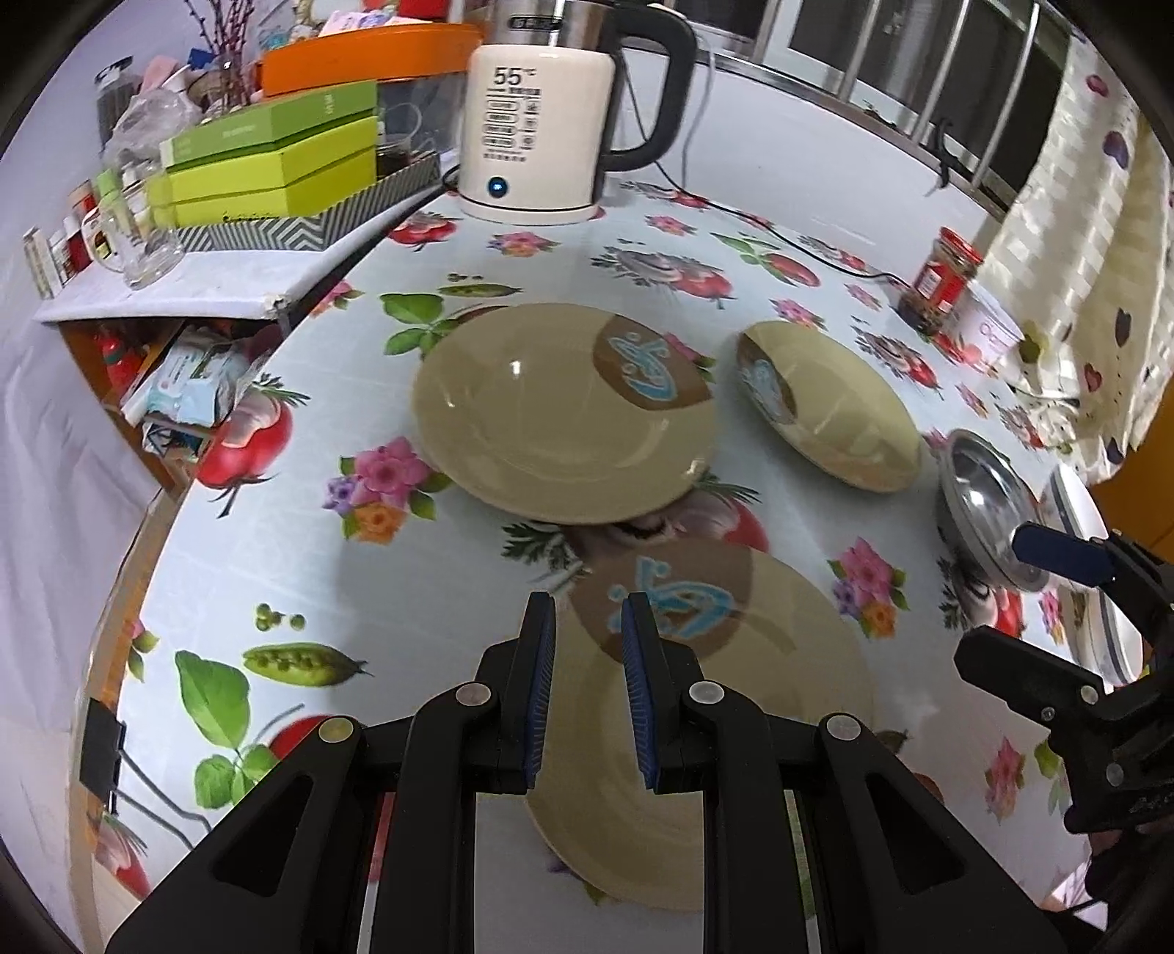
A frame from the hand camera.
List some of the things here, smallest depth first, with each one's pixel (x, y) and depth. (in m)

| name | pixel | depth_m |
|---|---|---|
| beige plate | [756, 627] | 0.173 |
| beige plate | [561, 413] | 0.222 |
| beige plate | [828, 402] | 0.268 |
| zigzag patterned tray | [317, 232] | 0.292 |
| green box | [310, 195] | 0.293 |

